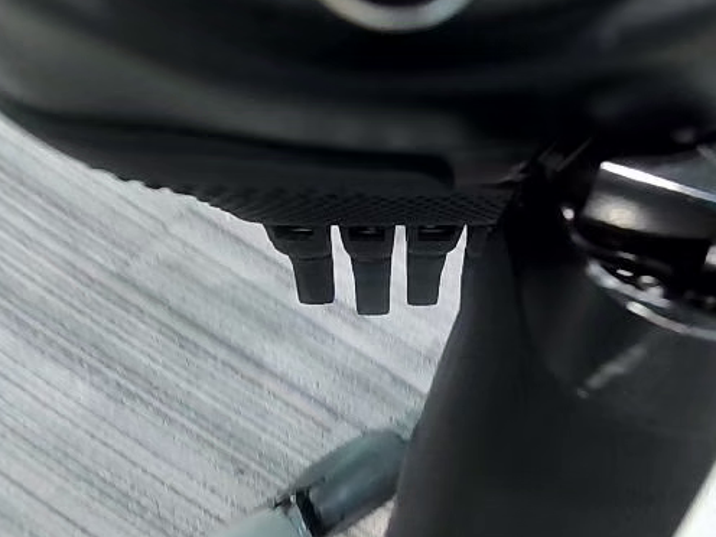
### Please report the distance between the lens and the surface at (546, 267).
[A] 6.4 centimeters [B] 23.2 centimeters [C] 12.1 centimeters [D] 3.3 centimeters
[A] 6.4 centimeters

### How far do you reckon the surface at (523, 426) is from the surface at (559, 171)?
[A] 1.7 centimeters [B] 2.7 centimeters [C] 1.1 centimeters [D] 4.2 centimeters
[D] 4.2 centimeters

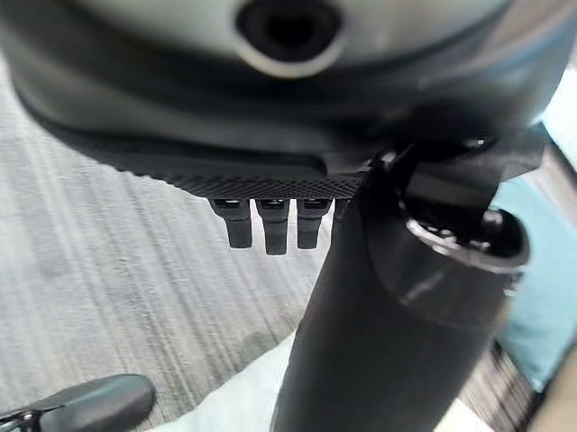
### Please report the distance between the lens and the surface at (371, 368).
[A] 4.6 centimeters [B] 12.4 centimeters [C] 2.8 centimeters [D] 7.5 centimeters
[D] 7.5 centimeters

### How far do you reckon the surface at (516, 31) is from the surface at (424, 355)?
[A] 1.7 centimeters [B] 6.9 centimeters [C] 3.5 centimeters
[B] 6.9 centimeters

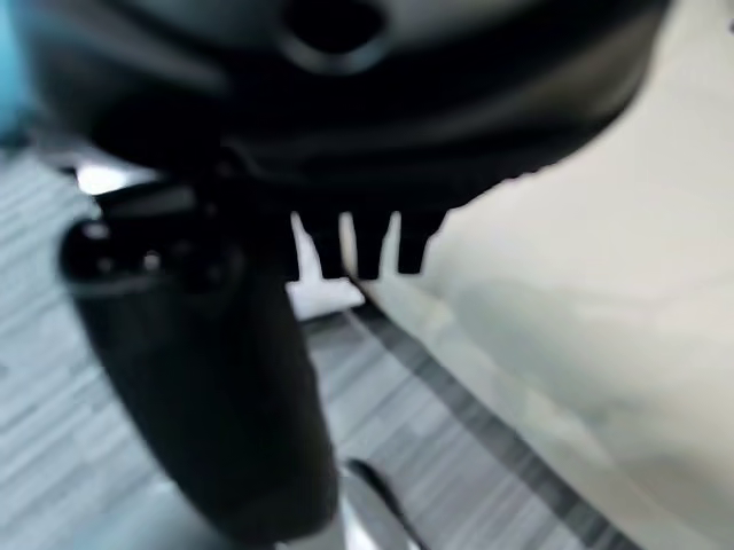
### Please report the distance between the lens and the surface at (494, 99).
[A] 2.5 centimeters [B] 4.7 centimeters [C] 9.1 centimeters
[B] 4.7 centimeters

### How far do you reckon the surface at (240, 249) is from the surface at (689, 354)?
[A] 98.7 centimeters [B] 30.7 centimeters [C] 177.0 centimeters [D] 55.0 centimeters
[B] 30.7 centimeters

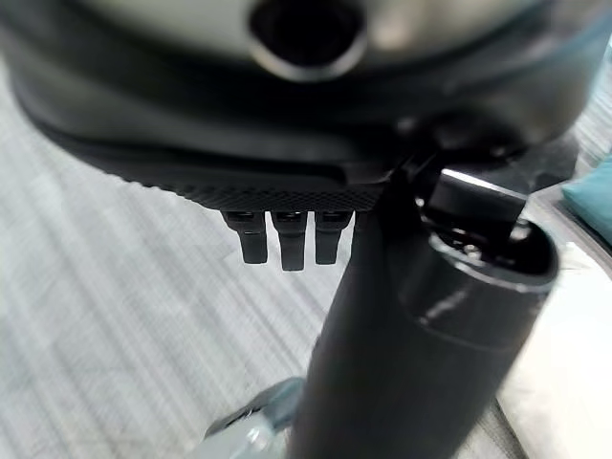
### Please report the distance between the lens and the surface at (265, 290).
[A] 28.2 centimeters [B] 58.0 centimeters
[B] 58.0 centimeters

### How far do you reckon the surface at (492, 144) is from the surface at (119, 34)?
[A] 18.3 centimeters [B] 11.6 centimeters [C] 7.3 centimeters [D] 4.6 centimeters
[C] 7.3 centimeters

